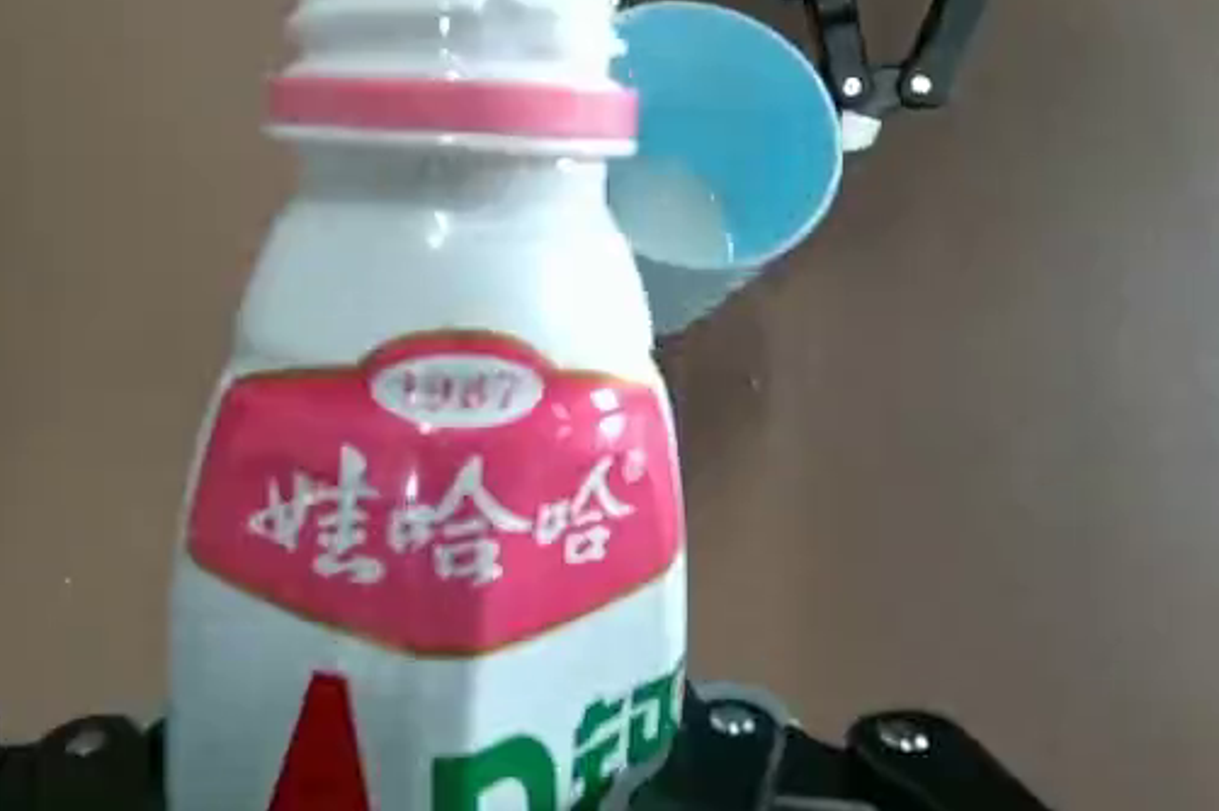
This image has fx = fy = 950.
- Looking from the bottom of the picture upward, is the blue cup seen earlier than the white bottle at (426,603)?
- No
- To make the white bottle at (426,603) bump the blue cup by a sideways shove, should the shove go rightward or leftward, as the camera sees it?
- Rightward
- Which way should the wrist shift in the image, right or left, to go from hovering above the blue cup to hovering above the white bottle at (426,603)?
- Left
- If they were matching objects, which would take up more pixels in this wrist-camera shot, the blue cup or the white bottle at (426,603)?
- The white bottle
